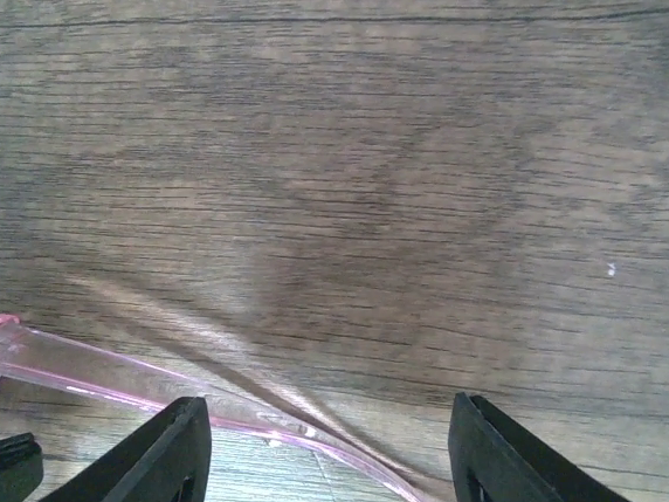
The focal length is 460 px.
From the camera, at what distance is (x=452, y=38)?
0.099 metres

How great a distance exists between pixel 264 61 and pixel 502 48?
5.2 cm

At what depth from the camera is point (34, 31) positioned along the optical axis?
0.108 meters

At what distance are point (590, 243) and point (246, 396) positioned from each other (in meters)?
0.088

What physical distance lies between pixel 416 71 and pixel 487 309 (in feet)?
0.182

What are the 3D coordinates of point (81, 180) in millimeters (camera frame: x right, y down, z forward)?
(-63, -17, 111)

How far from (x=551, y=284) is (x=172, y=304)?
0.295 ft

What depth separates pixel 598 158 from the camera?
0.099 m

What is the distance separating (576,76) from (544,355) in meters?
0.061

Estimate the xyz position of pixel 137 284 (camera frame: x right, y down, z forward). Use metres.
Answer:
(-0.050, 0.009, 0.113)

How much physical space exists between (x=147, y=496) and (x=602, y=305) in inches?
3.86

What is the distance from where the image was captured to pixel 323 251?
0.107m

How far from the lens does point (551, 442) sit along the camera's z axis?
10.7 centimetres

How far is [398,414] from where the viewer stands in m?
0.110

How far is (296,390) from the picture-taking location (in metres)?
0.112

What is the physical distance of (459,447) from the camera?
3.77 inches

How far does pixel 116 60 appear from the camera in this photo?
107mm

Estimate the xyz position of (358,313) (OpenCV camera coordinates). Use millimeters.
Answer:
(6, 15, 108)
